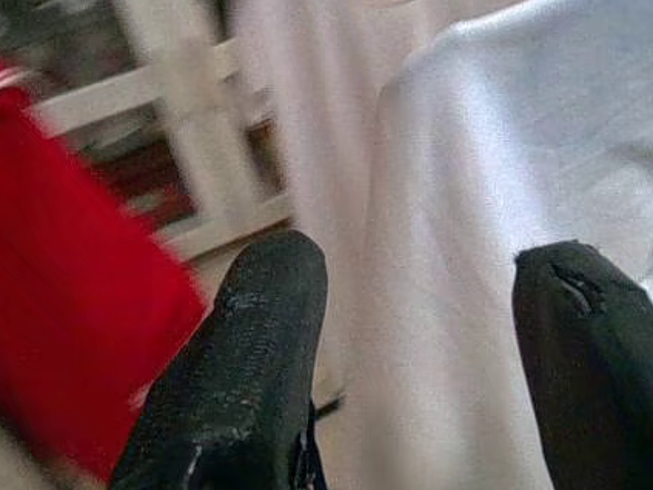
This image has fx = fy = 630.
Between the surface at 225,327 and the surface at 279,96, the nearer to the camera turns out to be the surface at 225,327.
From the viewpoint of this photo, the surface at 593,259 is 8.2 centimeters away.
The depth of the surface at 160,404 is 6.5 centimeters.
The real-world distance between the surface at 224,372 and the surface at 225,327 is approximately 0.7 centimeters.
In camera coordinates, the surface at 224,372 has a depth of 6.6 centimeters.
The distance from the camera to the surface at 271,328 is 7.2 centimeters.
